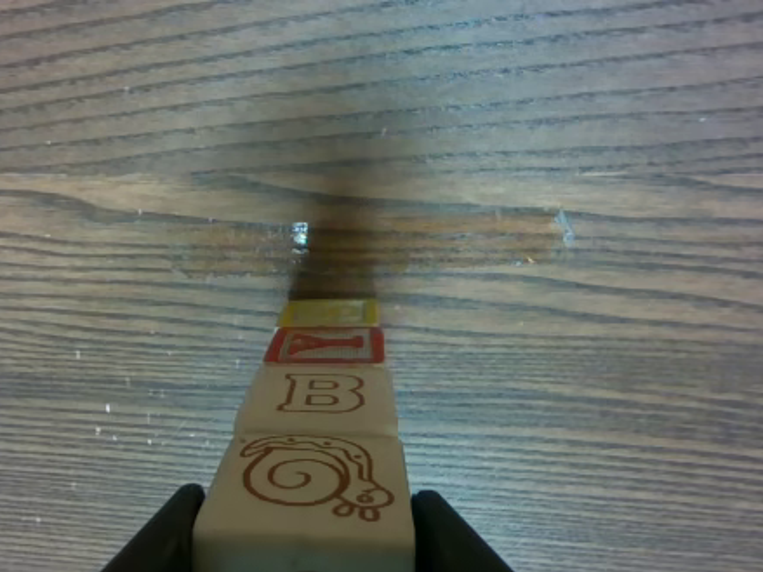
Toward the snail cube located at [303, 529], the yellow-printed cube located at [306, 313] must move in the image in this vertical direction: down.
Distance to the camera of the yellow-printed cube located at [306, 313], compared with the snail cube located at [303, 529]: farther.
